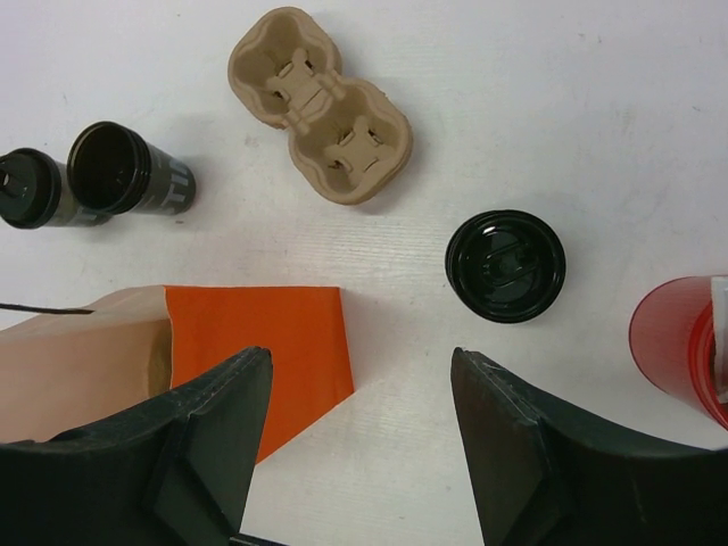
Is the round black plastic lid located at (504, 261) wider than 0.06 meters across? yep
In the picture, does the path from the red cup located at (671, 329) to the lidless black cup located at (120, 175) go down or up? up
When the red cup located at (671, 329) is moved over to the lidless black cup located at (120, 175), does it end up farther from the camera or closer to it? farther
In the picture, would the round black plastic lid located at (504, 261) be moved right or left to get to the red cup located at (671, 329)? right
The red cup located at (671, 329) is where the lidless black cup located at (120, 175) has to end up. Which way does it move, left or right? right
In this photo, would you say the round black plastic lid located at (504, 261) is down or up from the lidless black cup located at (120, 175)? down
